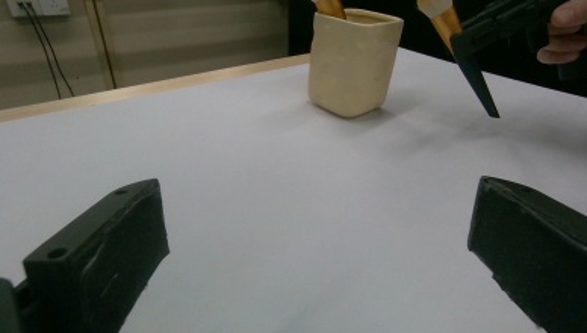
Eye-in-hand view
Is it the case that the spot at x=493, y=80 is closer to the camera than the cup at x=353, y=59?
No
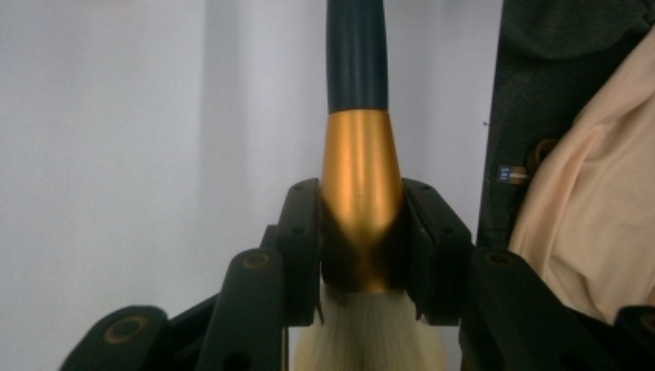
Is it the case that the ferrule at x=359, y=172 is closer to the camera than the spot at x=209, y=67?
Yes
